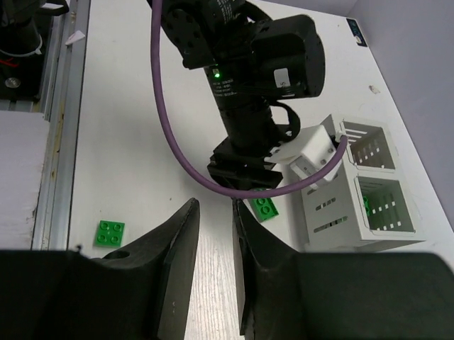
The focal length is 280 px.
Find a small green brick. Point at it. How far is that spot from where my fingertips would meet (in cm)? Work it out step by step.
Where the fingertips would meet: pixel (215, 205), depth ≈ 14.9 cm
Small green brick: pixel (109, 233), depth ≈ 36.1 cm
Ahead = object depth - fingertip depth = 36.1 - 14.9 = 21.2 cm
Right of the fingertips ≈ -14.7 cm
Down from the fingertips ≈ 6.1 cm
Straight-line distance = √(ahead² + right² + down²) = √(21.2² + (-14.7)² + 6.1²) = 26.5 cm
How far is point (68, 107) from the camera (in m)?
0.44
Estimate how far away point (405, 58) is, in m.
0.66
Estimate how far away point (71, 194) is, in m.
0.39
